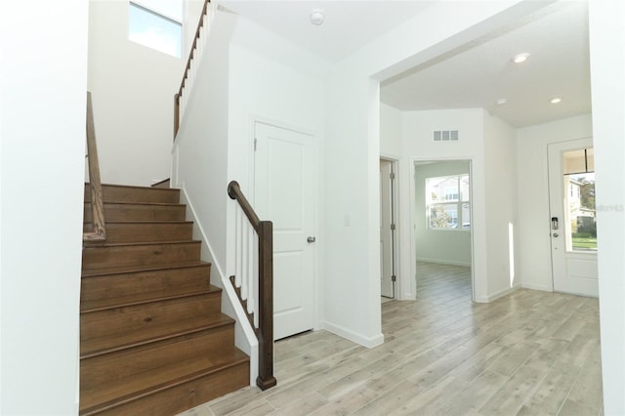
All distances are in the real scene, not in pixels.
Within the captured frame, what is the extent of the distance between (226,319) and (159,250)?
3.05 ft

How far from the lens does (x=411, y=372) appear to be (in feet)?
7.37

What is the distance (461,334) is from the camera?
300 cm

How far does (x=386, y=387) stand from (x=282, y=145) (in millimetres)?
2222

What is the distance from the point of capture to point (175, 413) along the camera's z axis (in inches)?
69.4

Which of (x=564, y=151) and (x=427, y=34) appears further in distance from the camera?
(x=564, y=151)

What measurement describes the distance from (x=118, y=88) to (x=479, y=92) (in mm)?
5159

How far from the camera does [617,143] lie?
1267 mm

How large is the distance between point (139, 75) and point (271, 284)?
442 centimetres

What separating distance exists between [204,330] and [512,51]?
3771 mm

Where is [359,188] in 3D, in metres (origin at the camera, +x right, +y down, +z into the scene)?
(0.45, -0.18, 2.84)

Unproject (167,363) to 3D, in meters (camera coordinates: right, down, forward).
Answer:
(-0.96, 1.03, 1.96)

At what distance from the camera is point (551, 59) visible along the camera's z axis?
3076 millimetres

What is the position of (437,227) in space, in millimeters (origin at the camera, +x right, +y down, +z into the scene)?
(3292, 504, 7832)

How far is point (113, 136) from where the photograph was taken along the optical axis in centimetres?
444

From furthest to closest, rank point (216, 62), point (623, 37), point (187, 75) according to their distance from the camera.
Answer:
point (187, 75) → point (216, 62) → point (623, 37)

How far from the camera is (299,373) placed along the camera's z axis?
222cm

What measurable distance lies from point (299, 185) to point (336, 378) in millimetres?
1773

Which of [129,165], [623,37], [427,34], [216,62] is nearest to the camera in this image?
[623,37]

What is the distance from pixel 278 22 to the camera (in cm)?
252

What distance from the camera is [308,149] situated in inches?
124

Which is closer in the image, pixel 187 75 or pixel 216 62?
pixel 216 62

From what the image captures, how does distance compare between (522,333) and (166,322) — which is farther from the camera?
(522,333)
